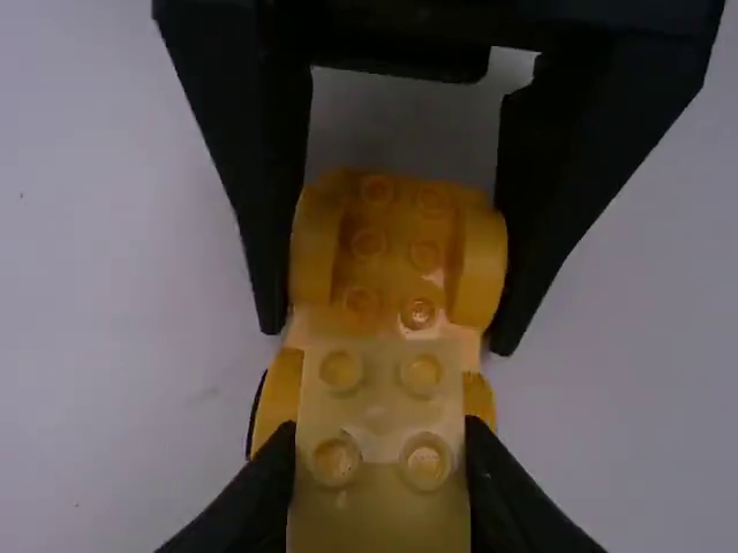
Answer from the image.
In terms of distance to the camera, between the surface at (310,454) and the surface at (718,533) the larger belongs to the surface at (718,533).
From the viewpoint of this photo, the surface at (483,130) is 163mm away.
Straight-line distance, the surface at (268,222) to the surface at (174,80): 94mm.
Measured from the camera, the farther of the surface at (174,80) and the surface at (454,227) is the surface at (174,80).
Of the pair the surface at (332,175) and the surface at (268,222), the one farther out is the surface at (332,175).
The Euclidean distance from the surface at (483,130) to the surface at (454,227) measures 63mm.
